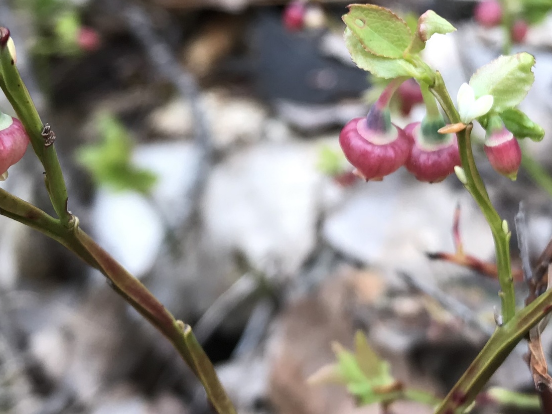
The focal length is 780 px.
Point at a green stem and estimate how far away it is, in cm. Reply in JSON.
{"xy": [481, 200], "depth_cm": 5.9}
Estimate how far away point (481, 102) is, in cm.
5.5
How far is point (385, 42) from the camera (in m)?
0.053
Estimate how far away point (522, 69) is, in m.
0.056
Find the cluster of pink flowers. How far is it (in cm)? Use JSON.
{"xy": [415, 147], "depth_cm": 6.3}
